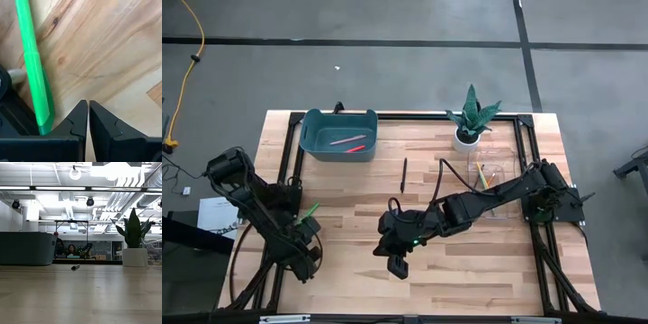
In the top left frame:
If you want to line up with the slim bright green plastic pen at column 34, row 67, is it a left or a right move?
Left

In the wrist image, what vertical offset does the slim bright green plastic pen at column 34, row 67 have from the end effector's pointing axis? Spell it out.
Up three centimetres

